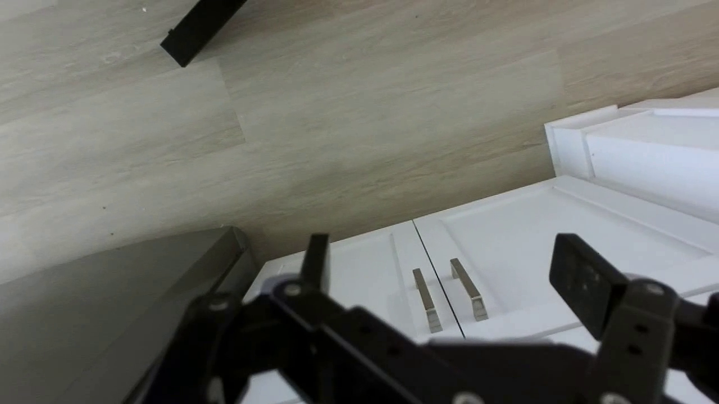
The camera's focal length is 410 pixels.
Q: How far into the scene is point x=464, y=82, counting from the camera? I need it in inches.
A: 42.6
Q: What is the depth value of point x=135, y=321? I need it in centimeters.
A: 60.1
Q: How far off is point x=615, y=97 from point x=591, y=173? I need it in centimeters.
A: 27.6
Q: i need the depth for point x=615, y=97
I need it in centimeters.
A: 109.2
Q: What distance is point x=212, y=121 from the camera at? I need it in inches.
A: 43.3
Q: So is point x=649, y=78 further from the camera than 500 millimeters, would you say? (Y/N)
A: Y
